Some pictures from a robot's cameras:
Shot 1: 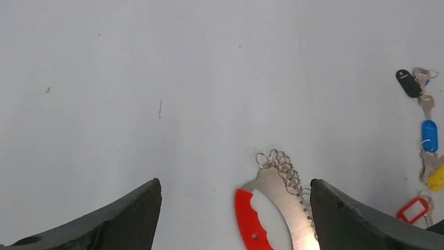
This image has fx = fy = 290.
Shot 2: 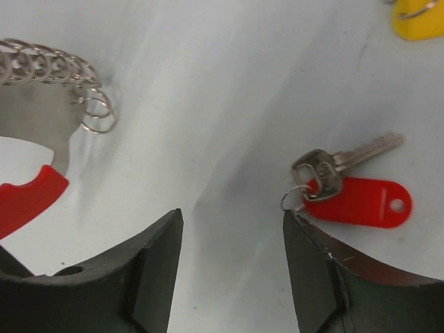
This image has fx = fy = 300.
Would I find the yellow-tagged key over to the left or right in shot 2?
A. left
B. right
B.
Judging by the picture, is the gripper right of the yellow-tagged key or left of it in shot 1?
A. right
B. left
B.
